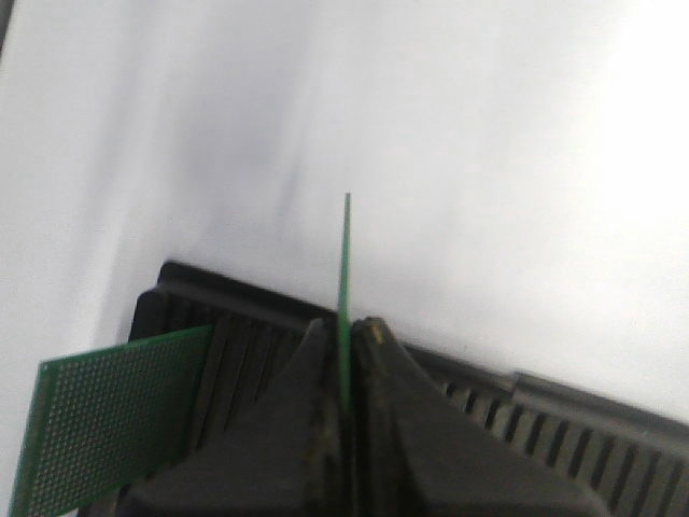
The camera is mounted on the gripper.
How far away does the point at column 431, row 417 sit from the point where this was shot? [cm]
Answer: 7.9
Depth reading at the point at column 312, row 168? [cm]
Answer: 25.8
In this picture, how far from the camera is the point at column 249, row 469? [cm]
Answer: 6.2
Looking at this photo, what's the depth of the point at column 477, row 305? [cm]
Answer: 25.0
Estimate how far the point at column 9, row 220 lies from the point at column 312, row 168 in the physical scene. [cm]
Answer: 15.7
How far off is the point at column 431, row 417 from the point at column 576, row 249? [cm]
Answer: 19.4
